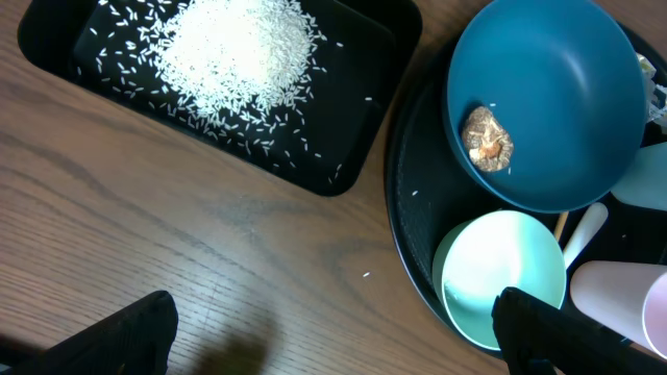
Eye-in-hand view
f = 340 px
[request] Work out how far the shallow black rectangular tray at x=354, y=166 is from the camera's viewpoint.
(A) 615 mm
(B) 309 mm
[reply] B
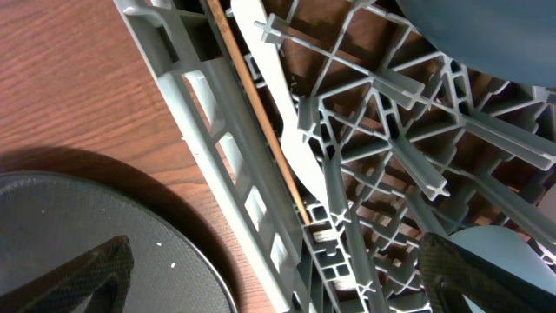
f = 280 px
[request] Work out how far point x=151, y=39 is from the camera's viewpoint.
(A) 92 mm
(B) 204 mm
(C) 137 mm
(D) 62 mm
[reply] C
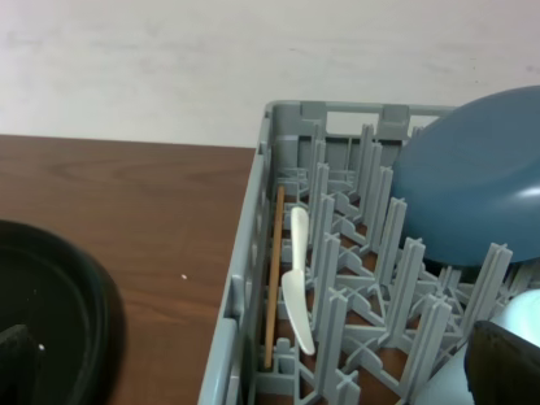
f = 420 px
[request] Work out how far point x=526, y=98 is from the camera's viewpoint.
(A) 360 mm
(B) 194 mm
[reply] A
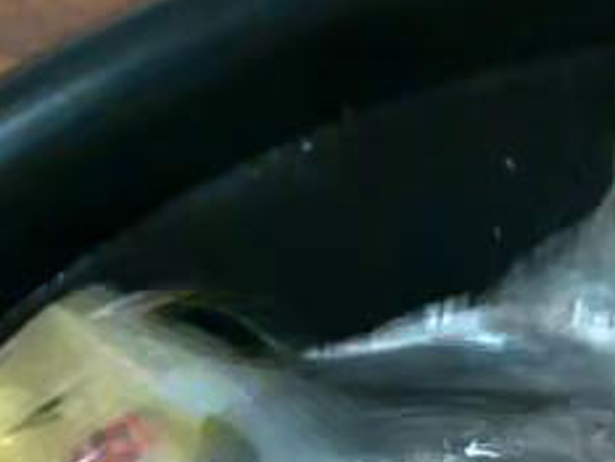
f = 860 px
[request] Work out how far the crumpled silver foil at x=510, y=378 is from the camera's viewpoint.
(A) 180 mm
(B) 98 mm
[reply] B
